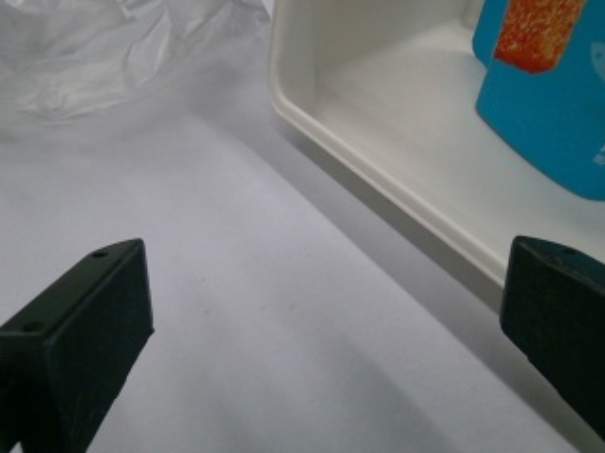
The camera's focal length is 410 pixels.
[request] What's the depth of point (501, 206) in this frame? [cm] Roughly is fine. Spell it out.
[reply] eighteen centimetres
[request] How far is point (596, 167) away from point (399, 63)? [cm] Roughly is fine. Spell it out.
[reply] twelve centimetres
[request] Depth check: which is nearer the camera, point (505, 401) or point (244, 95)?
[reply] point (505, 401)
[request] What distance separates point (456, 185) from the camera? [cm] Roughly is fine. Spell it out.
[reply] eighteen centimetres
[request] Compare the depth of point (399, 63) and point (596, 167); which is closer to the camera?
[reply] point (596, 167)
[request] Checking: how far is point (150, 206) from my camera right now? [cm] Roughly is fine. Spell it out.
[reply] seventeen centimetres
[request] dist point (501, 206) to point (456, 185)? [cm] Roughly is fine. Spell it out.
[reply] two centimetres
